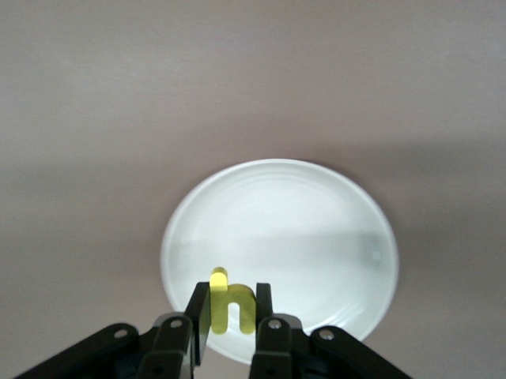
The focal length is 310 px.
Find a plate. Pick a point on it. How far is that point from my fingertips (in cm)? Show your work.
Where the fingertips would meet: at (234, 302), depth: about 16.4 cm
Plate: at (288, 224), depth: about 27.2 cm
Ahead = object depth - fingertip depth = 27.2 - 16.4 = 10.8 cm
Right of the fingertips: about 4.1 cm
Down from the fingertips: about -3.0 cm
Distance = sqrt(ahead^2 + right^2 + down^2) = sqrt(10.8^2 + 4.1^2 + (-3.0)^2) = 11.9 cm
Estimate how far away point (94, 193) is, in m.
0.284
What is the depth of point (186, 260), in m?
0.281
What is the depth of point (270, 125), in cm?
25.6
